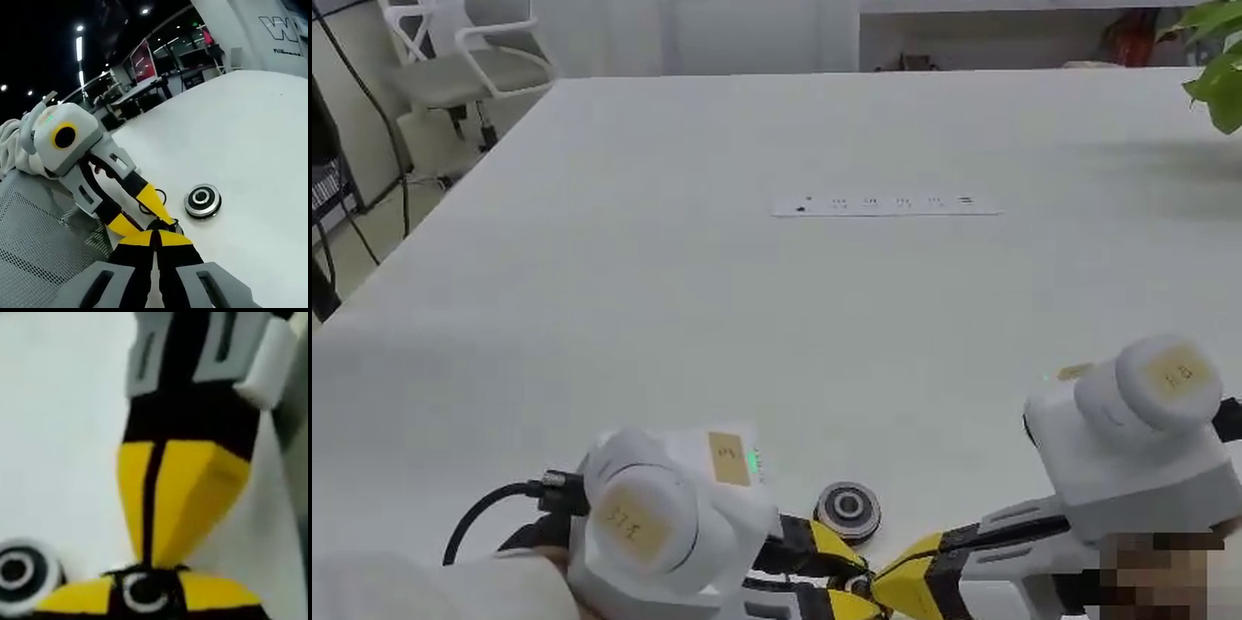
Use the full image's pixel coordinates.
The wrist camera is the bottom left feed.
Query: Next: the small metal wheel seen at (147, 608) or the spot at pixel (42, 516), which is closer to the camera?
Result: The small metal wheel seen at (147, 608) is closer.
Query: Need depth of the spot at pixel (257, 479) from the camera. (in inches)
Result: Approximately 7.9 in.
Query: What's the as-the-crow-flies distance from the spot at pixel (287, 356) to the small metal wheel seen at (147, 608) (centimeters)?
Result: approx 10.7 cm
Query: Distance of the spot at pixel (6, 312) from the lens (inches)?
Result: Somewhere near 24.1 in.
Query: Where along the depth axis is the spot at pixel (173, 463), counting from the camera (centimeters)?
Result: It's 11.3 cm away.
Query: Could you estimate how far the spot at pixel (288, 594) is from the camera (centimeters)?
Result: 14.0 cm, roughly.
